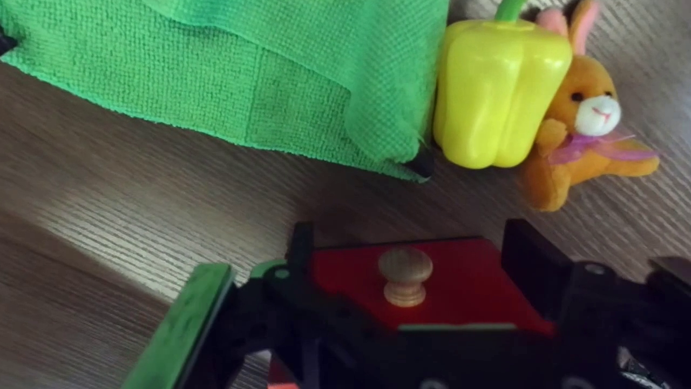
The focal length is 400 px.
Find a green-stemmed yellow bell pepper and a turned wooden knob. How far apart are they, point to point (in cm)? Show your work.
Green-stemmed yellow bell pepper: pixel (505, 61), depth ≈ 13.5 cm
Turned wooden knob: pixel (404, 261), depth ≈ 14.9 cm
Difference in the image plane ≈ 7.8 cm
Depth difference = 14.9 − 13.5 = 1.4 cm
Total distance = √(difference in the image plane² + depth difference²) = √(7.8² + 1.4²) = 7.9 cm
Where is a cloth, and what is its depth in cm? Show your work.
Position in the image: (291, 76)
Edges: (66, 90), (433, 90)
Apparent size = 433 − 66 = 367 px
True size ≈ 15.8 cm
Distance from the camera = focal length × true size ÷ apparent size = 400 × 15.8 ÷ 367 = 17.2 cm
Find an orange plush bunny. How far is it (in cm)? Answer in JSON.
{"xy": [581, 152], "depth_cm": 16.4}
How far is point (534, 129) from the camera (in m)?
0.15
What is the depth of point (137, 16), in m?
0.16
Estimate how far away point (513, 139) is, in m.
0.15
